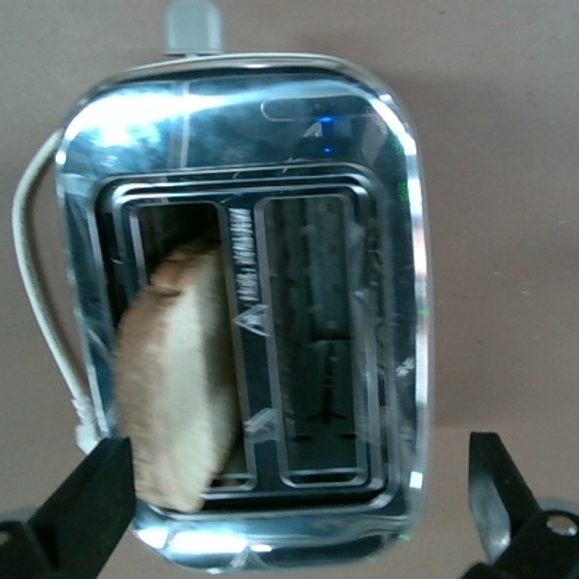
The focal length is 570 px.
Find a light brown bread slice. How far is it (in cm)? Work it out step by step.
Location: (175, 365)
Opposite edges: (163, 263), (187, 510)
Apparent span = √((187 - 163)² + (510 - 263)²) = 248 px
Real span ≈ 10.3 cm
Depth = focal length · real span / apparent span = 570 · 10.3 / 248 = 23.7 cm
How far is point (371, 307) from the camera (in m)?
0.240
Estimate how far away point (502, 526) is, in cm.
11.9
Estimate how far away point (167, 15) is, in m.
0.380
